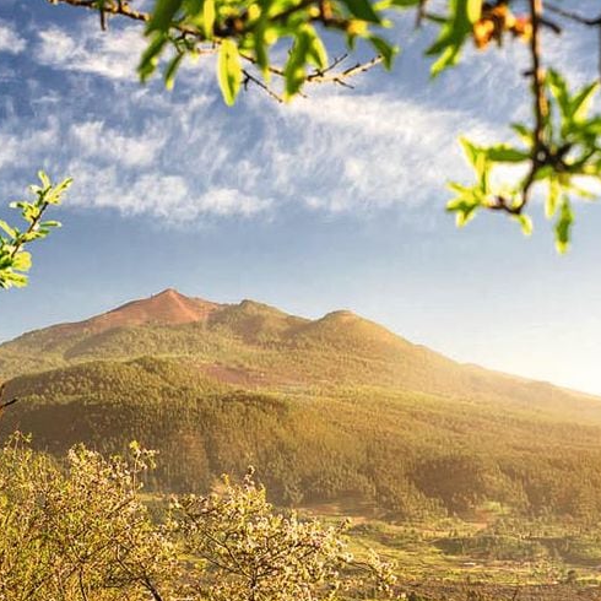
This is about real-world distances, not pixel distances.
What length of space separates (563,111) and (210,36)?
22.3 inches

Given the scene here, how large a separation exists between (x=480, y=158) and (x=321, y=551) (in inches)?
1209

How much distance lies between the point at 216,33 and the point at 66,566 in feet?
80.4

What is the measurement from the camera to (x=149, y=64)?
1.10 m

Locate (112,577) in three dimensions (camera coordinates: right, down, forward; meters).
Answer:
(-6.26, 9.14, 25.11)

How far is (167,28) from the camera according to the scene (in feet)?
3.45

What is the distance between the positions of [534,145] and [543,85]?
101 millimetres

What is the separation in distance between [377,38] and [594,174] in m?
0.40

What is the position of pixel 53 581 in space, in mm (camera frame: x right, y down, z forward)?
(-7391, 8382, 22445)

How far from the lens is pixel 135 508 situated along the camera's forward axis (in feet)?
85.7

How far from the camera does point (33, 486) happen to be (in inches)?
946

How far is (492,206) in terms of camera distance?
1.54 meters

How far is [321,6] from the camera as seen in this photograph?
1.36m

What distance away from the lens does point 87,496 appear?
81.5ft

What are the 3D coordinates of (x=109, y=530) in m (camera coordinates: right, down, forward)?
(-6.23, 7.46, 24.70)

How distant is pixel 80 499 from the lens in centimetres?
2455

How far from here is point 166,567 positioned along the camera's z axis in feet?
85.3
